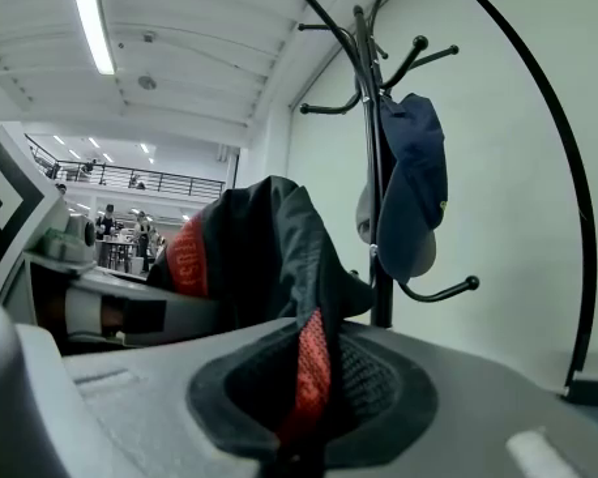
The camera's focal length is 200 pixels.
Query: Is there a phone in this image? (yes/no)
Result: no
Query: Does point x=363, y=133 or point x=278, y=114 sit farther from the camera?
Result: point x=278, y=114
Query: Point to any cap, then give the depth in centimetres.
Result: x=415, y=190, 18.7 centimeters
